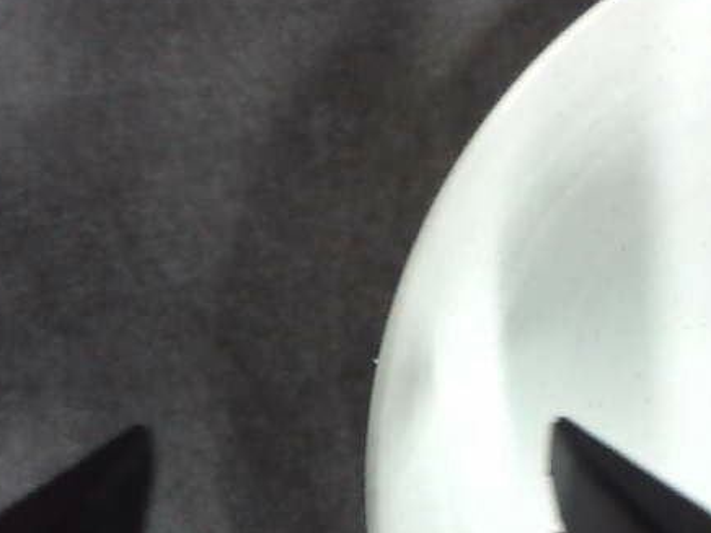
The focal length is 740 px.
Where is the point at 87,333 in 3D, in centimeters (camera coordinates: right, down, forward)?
(-5.3, 1.3, 14.5)

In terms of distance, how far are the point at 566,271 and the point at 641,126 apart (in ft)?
0.104

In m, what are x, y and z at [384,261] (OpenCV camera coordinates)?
(0.006, -0.001, 0.151)

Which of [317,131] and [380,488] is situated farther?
[317,131]

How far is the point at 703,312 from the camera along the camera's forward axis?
15.6cm

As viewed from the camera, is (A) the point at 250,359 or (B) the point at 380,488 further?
(A) the point at 250,359

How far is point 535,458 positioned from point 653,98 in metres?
0.075

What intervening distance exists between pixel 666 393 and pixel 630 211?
3.9cm

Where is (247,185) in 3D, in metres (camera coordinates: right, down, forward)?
(-0.022, -0.016, 0.147)

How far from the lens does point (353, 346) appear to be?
15.1 centimetres

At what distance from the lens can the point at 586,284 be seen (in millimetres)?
152

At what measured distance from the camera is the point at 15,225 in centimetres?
14.3

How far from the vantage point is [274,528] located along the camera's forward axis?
0.494 ft

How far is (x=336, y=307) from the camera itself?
0.150 m

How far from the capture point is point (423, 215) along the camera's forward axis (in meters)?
0.152

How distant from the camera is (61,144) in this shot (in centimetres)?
14.4

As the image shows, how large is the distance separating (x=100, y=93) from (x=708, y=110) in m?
0.121

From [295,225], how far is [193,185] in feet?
0.071

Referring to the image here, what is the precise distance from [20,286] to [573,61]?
111 mm

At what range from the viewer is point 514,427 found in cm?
15.0

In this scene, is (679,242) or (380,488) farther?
(679,242)
